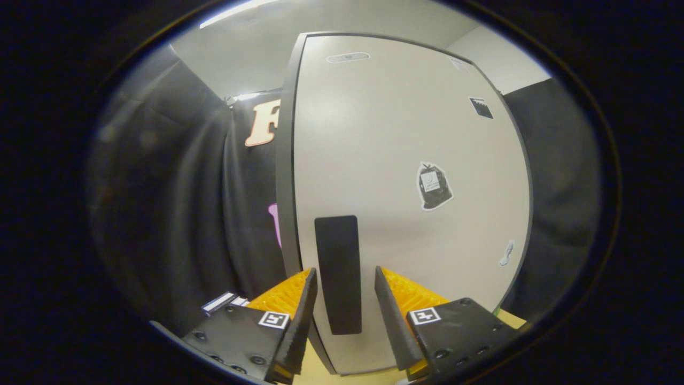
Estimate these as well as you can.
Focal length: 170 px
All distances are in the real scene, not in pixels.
What distance separates the point at (334, 160) from the point at (440, 87)? -> About 18.5 cm.
i need the depth for the point at (334, 160) -> About 15.0 cm.
What's the distance to the point at (363, 223) from the camera position? -> About 14.8 cm.
Estimate the camera's range to the point at (319, 116). -> About 15.1 cm.
